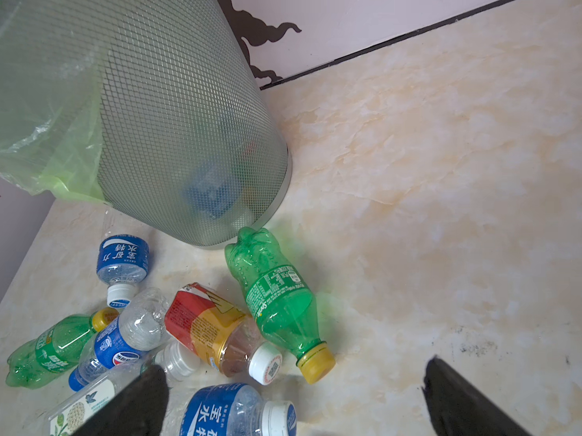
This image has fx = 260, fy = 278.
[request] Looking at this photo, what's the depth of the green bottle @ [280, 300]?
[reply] Approximately 240 millimeters
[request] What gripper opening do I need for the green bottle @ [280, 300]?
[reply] Approximately 57 millimeters
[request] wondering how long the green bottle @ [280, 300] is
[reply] Approximately 163 millimeters
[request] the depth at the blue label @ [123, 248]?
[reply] Approximately 376 millimeters
